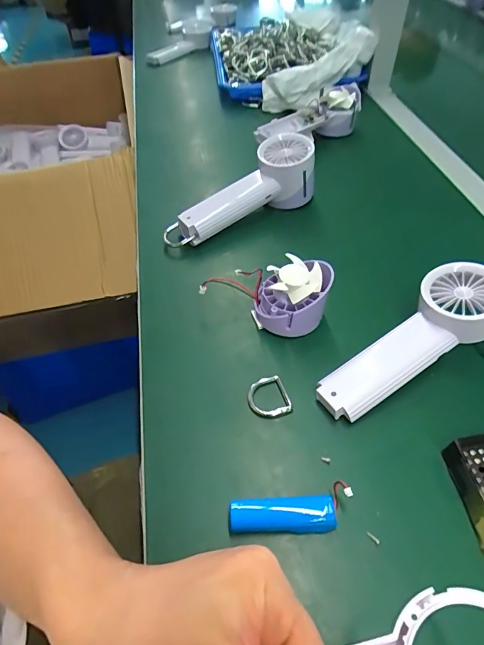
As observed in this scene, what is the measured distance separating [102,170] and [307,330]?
1.284 feet

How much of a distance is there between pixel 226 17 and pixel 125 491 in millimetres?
989

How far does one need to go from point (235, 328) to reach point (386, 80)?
1.777 ft

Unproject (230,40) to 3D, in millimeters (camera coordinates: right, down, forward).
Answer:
(-22, -526, 749)

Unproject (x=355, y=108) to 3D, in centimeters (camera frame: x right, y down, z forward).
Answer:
(15.8, -29.7, 55.8)

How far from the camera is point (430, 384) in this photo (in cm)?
32.1

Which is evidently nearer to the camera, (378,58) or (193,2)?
(378,58)

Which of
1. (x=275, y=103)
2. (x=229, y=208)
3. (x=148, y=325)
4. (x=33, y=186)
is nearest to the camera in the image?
(x=148, y=325)

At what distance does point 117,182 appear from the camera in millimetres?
552

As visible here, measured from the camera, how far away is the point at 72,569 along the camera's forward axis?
0.630ft

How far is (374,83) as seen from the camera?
0.666 m

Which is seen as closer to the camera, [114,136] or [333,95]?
[333,95]

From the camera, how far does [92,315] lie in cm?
74.7

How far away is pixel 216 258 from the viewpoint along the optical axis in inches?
17.27

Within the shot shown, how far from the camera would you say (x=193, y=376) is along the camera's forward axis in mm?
415

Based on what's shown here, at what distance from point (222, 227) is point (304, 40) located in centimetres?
49.5

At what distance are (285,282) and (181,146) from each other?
0.480 m

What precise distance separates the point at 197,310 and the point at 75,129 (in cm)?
74.7

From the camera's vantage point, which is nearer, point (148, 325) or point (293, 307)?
point (293, 307)

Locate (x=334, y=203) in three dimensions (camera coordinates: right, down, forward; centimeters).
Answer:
(11.4, -14.5, 49.3)

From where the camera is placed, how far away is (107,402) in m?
1.180

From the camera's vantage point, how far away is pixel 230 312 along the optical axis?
389 mm

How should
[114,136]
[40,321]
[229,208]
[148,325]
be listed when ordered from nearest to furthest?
1. [148,325]
2. [229,208]
3. [40,321]
4. [114,136]
